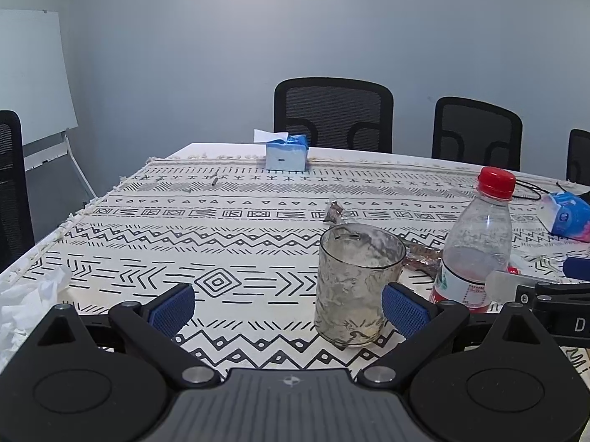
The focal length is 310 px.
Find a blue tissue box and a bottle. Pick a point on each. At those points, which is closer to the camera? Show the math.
Blue tissue box: pixel (288, 155), depth ~ 75.9 cm
Bottle: pixel (477, 245), depth ~ 21.6 cm
Comparison: 21.6 < 75.9
Closer to the camera: bottle
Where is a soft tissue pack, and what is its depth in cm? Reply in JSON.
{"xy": [556, 207], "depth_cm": 47.5}
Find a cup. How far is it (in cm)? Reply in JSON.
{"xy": [348, 307], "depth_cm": 25.4}
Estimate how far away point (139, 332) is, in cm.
7.7
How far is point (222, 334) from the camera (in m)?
0.28
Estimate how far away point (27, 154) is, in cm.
127.4
